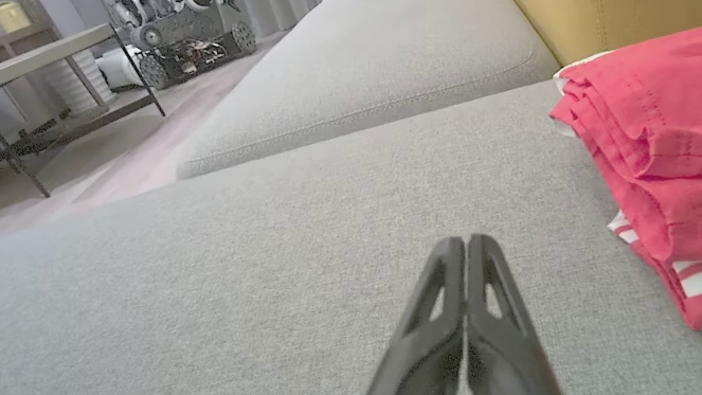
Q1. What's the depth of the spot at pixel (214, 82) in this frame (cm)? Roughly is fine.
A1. 303cm from the camera.

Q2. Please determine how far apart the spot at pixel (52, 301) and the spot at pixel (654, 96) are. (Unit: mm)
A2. I'd say 410mm.

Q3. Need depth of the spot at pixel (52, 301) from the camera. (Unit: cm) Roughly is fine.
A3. 41cm, roughly.

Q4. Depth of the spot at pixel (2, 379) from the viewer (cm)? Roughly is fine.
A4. 35cm from the camera.

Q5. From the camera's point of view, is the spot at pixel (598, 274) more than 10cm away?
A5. Yes.

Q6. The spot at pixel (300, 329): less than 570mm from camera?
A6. Yes.

